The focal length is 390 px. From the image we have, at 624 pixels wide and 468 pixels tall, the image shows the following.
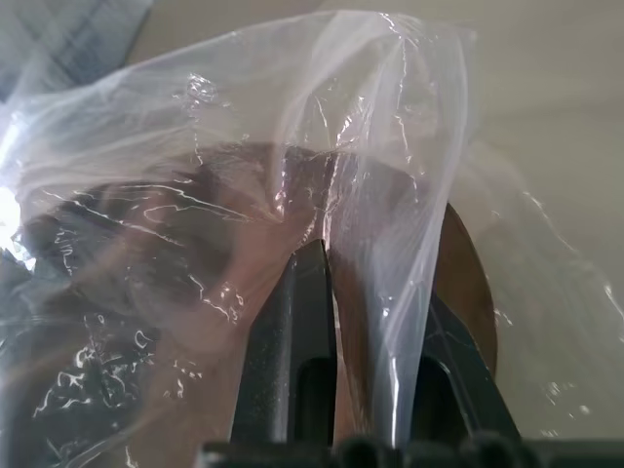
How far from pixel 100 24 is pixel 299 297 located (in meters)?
0.38

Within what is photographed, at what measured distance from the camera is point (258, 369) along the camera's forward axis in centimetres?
6.2

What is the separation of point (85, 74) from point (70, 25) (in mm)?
41

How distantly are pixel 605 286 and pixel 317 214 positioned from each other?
0.11 meters

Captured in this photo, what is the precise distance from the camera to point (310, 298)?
0.233ft

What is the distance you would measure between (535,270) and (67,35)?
366mm

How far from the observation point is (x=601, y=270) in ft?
0.45

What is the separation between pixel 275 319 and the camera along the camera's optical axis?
0.227 ft

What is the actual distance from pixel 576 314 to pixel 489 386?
9.5cm

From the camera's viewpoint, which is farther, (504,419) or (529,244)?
(529,244)

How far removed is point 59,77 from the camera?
281 mm

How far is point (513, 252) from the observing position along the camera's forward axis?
0.486 feet

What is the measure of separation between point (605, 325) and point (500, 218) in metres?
0.05

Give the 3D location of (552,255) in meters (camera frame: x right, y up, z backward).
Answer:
(0.093, -0.007, -0.145)

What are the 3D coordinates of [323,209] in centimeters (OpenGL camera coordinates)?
(0.4, 0.8, -11.4)

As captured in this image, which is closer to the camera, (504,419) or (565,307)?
(504,419)

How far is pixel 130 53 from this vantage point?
36.6 centimetres

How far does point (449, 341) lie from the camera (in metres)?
0.07

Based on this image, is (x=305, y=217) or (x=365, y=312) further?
(x=305, y=217)

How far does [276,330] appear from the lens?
0.07 metres

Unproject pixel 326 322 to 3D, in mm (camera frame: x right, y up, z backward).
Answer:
(3, -15, -66)
